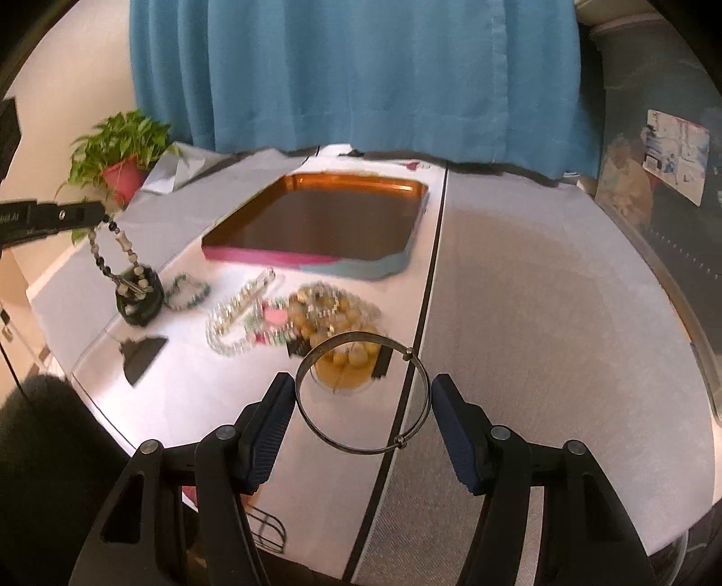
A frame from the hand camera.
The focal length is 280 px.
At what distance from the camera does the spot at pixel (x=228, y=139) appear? Around 60.5 cm
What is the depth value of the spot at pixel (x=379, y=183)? Around 41.8 cm
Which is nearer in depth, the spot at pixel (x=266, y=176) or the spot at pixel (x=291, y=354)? The spot at pixel (x=291, y=354)
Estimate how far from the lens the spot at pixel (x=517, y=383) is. Around 15.9 cm
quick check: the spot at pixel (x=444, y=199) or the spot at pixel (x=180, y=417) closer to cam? The spot at pixel (x=180, y=417)
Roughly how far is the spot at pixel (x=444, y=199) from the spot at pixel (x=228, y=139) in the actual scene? Around 61.9 cm
